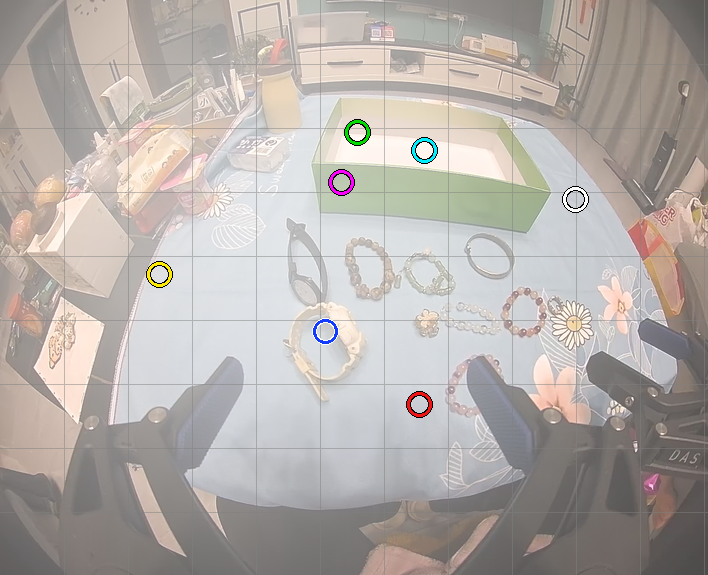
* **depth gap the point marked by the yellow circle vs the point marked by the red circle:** 7.5 cm
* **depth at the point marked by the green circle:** 41.6 cm
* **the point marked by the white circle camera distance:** 34.8 cm
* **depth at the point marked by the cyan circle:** 39.4 cm
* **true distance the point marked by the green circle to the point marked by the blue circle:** 34.6 cm
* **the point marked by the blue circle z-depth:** 24.3 cm
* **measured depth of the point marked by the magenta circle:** 27.7 cm
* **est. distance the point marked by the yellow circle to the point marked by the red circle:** 33.0 cm
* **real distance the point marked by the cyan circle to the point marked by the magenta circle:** 20.2 cm
